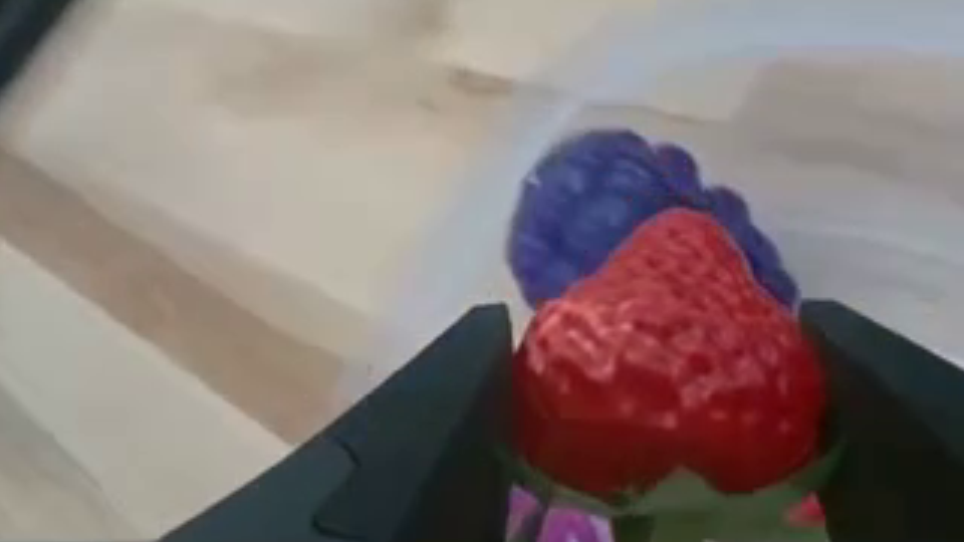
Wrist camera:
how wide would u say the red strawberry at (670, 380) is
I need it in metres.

0.028 metres

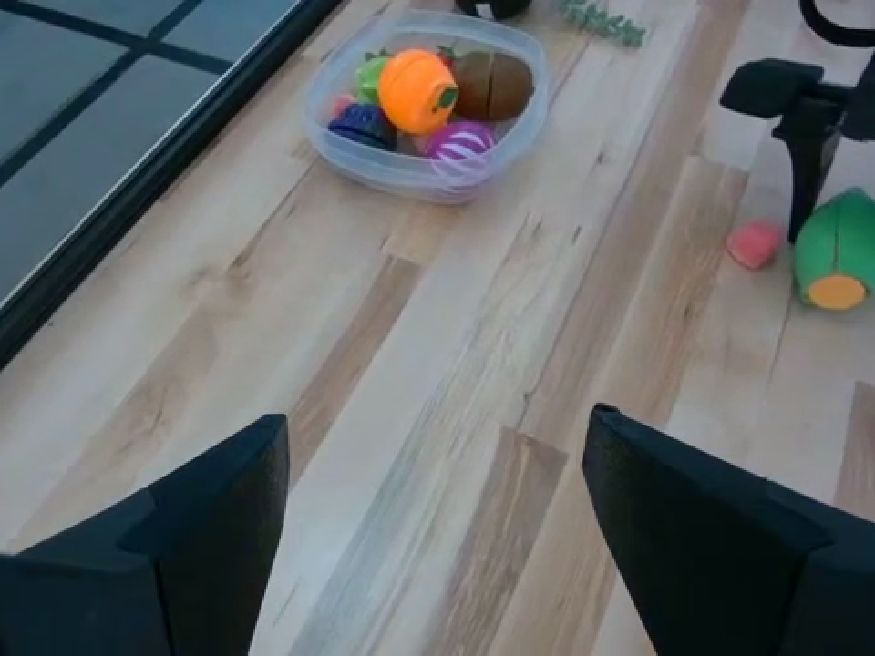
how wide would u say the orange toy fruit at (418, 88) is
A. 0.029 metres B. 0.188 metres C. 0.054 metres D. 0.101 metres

C.

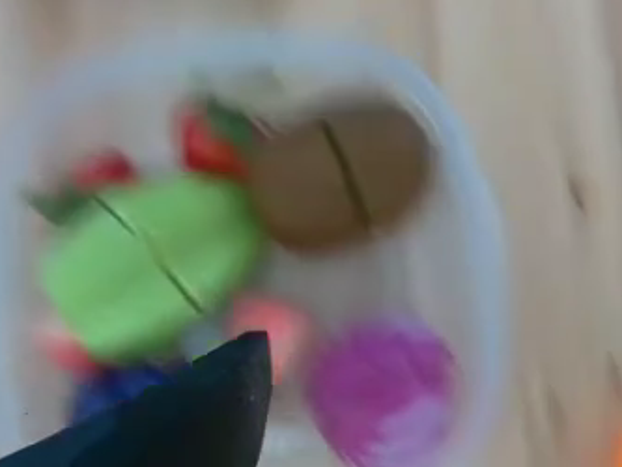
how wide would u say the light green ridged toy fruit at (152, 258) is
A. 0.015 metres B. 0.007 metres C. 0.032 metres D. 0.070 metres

D.

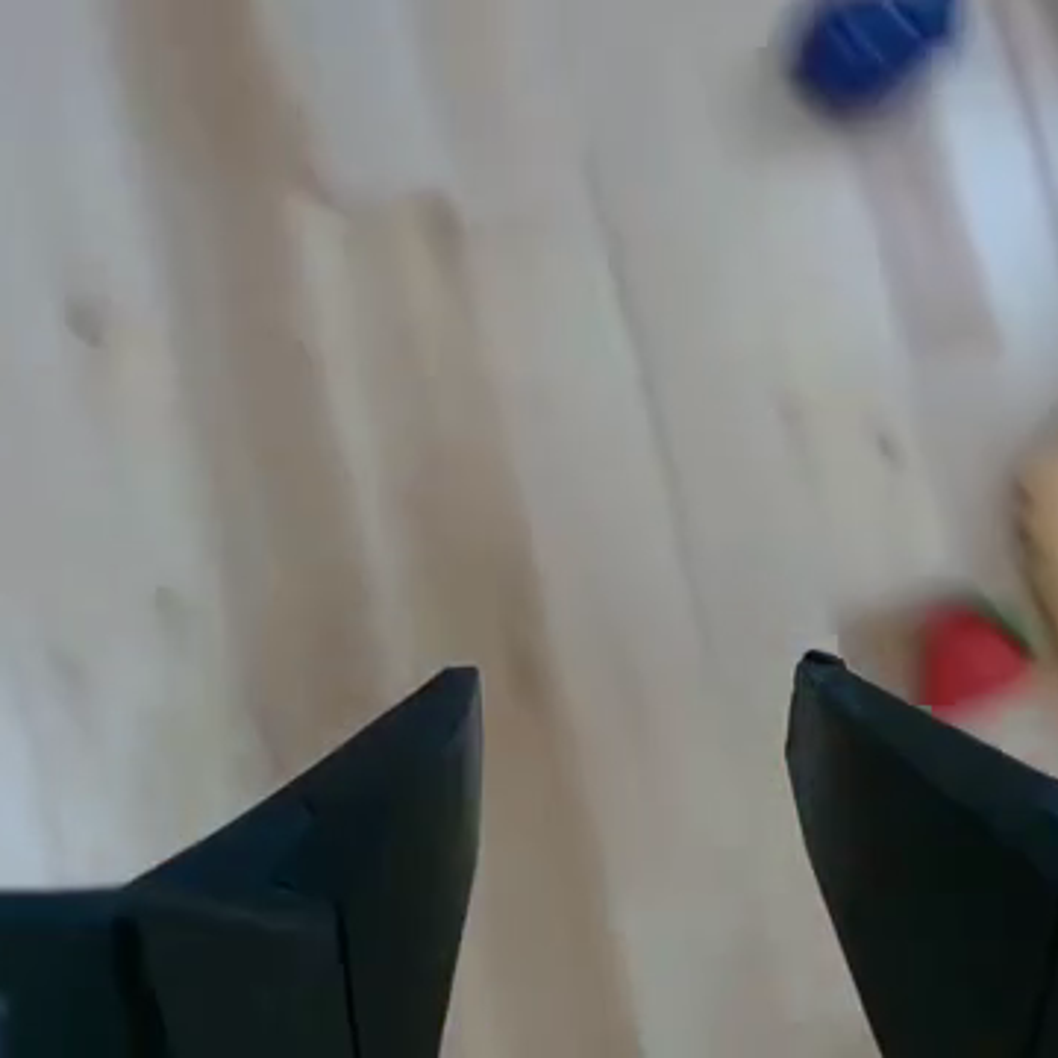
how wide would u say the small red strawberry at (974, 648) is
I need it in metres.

0.031 metres

